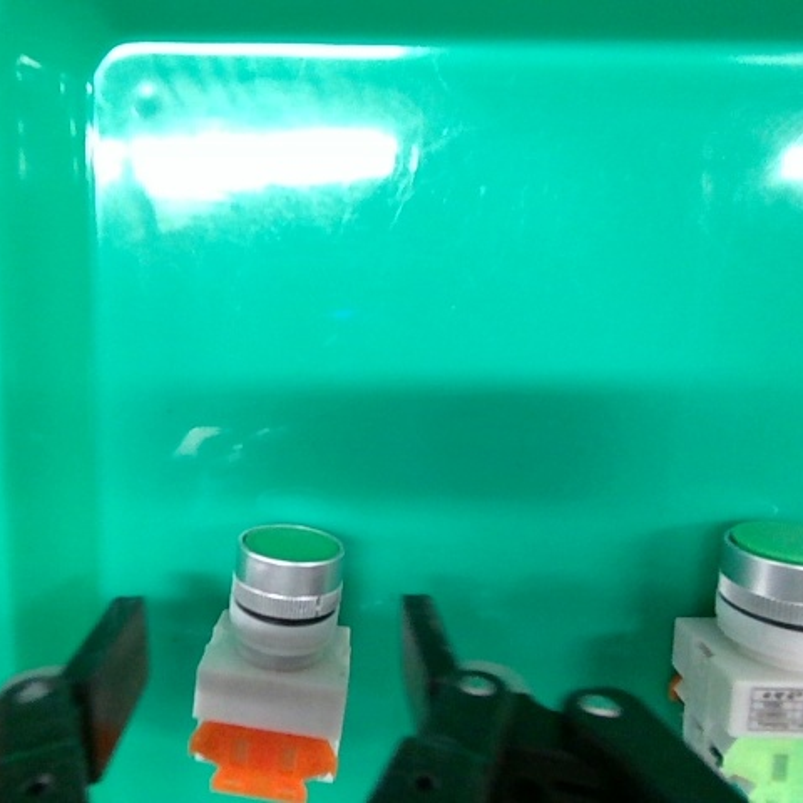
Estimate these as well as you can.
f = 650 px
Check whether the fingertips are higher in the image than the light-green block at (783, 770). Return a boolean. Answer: True.
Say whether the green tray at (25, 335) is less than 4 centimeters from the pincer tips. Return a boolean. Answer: false
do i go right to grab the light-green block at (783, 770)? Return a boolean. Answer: true
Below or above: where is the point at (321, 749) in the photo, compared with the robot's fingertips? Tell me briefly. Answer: In the photo, the point at (321, 749) is below the robot's fingertips.
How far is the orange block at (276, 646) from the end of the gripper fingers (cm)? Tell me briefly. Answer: From the fingertips, the distance to the orange block at (276, 646) comes to 0.9 centimeters.
